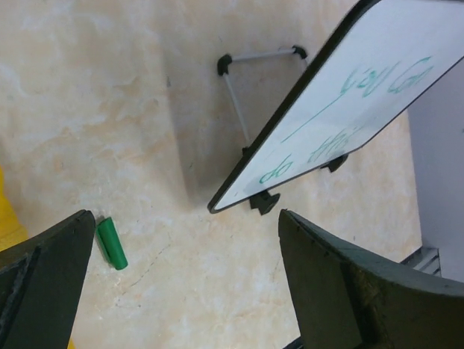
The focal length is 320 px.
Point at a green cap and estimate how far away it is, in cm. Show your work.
Position in the image: (112, 242)
Opposite edges: (101, 219), (119, 270)
Apparent size = √((119 − 101)² + (270 − 219)²) = 54 px
Real size ≈ 4.3 cm
Distance from the camera = focal length × real size / apparent size = 320 × 4.3 / 54 = 25.5 cm
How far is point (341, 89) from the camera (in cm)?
21.8
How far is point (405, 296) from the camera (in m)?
0.061
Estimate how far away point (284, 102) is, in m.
0.195
